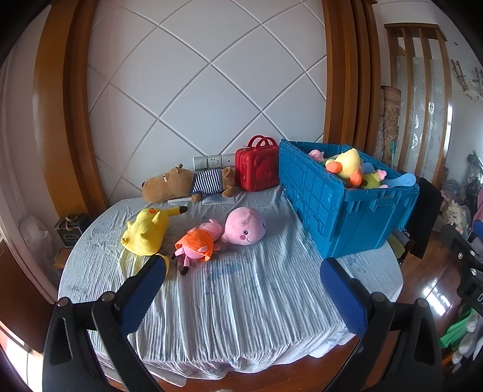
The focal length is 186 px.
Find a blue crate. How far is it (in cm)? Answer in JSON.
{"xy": [332, 205], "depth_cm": 46.5}
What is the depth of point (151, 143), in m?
0.95
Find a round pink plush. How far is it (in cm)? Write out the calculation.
Pixel: (244, 226)
Edge pixels: (226, 220), (265, 234)
Apparent size = √((265 - 226)² + (234 - 220)²) = 41 px
Real size ≈ 14.9 cm
Distance from the camera = focal length × real size / apparent size = 186 × 14.9 / 41 = 67.6 cm
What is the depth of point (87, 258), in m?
0.56
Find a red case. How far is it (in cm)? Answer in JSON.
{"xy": [256, 169], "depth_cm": 95.7}
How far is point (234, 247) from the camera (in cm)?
67.3
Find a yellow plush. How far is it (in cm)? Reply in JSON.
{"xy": [148, 233], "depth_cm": 56.5}
